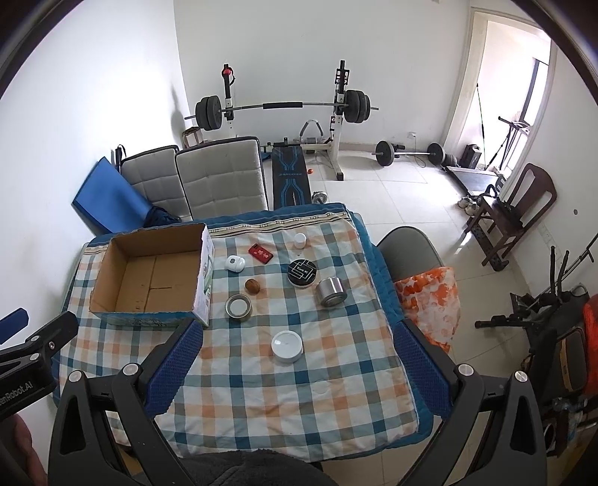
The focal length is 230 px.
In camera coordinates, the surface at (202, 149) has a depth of 87 cm.
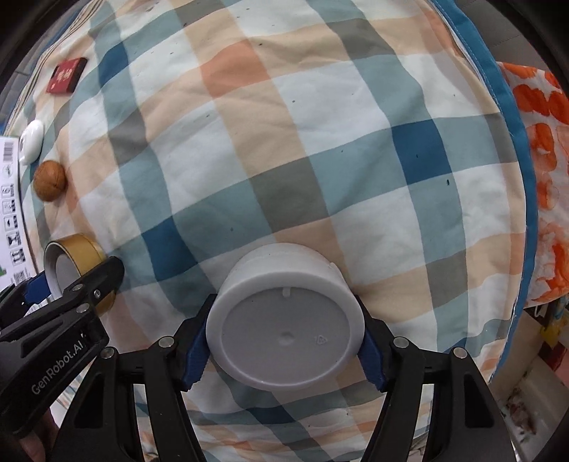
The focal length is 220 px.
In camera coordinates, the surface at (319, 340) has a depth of 8 cm.
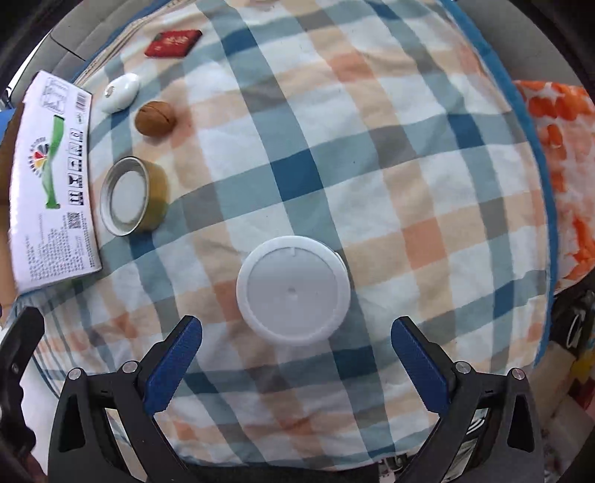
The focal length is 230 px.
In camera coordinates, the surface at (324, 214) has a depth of 15 cm.
